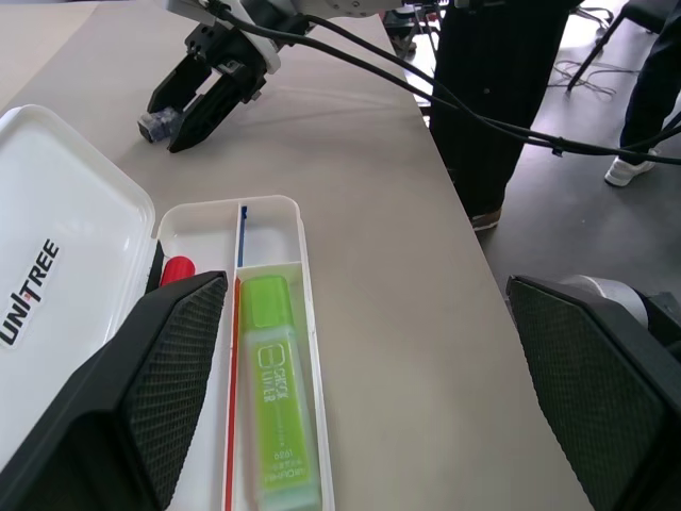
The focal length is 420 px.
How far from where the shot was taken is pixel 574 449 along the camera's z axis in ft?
0.244

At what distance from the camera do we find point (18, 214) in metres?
0.167

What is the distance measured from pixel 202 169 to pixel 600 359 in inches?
11.95

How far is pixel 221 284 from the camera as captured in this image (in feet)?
0.332

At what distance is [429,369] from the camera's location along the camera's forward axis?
195 millimetres

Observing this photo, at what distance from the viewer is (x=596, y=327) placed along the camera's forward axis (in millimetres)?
70

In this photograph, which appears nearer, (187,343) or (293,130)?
(187,343)

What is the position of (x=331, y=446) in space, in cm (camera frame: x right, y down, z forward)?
(-0.3, 8.0, 17.6)

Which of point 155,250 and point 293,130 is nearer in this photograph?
point 155,250

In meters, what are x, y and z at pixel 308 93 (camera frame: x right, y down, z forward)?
(-0.030, -0.155, 0.397)

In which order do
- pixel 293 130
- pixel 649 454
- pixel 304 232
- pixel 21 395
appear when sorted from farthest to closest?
1. pixel 293 130
2. pixel 304 232
3. pixel 21 395
4. pixel 649 454

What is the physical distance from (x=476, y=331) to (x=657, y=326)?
210mm

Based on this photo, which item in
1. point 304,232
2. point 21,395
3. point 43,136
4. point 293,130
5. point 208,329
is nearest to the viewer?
point 208,329

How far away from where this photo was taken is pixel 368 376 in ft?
0.637

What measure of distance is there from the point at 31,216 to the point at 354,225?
0.551ft

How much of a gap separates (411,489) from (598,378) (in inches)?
4.60

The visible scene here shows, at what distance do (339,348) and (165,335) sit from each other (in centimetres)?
14.5

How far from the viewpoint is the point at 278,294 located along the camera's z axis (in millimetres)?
223

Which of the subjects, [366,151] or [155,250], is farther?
[366,151]

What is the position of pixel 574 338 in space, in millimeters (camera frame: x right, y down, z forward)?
(42, 15, 75)

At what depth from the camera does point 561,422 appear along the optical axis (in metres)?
0.079

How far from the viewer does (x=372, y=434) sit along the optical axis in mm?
176
